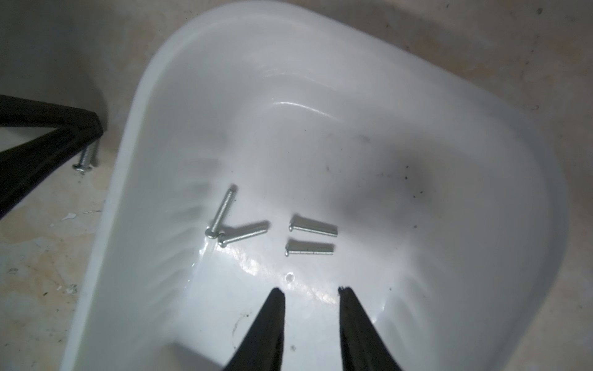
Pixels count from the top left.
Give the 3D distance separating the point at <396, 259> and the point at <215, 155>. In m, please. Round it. They're about 0.14 m apart.
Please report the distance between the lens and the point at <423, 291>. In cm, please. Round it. Depth: 14 cm.
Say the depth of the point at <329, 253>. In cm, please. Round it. That's 14 cm.
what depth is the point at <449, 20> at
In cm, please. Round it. It's 12 cm away.
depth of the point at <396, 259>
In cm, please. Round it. Looks like 14 cm.
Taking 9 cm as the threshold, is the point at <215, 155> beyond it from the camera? yep
